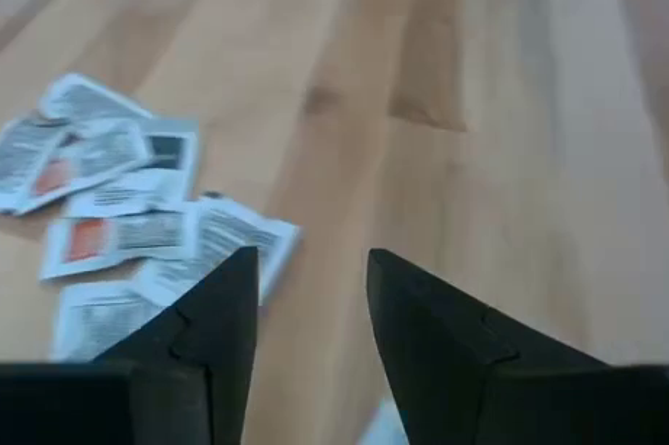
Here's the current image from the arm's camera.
What distance is the white packet at [89, 242] from the camera at?
=> That's 19.0 centimeters.
Side offset from my fingertips to the white packet at [89, 242]?
=> Best guess: 8.3 centimeters left.
